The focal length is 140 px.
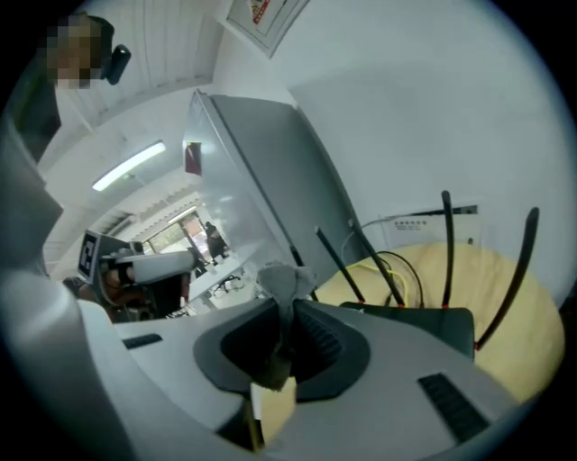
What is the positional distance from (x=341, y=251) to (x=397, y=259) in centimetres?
34.5

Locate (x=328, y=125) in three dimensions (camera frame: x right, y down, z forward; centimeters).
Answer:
(14.0, -35.7, 39.1)

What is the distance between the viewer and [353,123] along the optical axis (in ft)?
1.082

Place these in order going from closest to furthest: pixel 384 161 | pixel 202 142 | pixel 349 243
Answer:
pixel 384 161 → pixel 202 142 → pixel 349 243

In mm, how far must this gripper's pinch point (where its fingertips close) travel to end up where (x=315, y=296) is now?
166

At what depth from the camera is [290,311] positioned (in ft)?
0.308

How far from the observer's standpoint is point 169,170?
6.669 feet

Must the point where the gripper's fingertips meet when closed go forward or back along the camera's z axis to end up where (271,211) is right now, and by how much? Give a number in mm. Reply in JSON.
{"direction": "forward", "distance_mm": 317}

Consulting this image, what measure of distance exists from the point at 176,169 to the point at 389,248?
338.3 cm

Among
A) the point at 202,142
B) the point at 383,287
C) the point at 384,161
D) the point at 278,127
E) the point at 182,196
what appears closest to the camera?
the point at 383,287

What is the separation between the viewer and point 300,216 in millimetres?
513

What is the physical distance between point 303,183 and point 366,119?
329mm

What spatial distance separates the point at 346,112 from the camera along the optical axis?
32.1 cm

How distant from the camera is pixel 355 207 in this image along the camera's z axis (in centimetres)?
50.0

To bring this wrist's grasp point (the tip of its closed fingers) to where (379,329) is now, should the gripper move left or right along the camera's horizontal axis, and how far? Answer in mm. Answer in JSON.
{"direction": "right", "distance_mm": 52}

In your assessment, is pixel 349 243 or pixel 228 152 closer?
pixel 228 152

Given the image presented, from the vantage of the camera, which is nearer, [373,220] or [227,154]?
[227,154]

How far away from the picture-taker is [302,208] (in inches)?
20.71

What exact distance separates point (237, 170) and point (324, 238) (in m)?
0.303

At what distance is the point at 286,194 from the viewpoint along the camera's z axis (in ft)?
1.569

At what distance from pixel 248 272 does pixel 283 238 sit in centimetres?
51.7

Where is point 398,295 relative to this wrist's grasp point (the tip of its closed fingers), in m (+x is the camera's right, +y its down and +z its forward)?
(0.205, 0.068, 0.084)

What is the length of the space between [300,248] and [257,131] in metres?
0.466

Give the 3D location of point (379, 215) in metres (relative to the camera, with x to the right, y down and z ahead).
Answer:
(0.330, -0.048, 0.437)

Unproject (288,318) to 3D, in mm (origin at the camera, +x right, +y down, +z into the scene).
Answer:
(1, 68, 93)

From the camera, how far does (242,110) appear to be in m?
0.404

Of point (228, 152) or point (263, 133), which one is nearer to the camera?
point (228, 152)
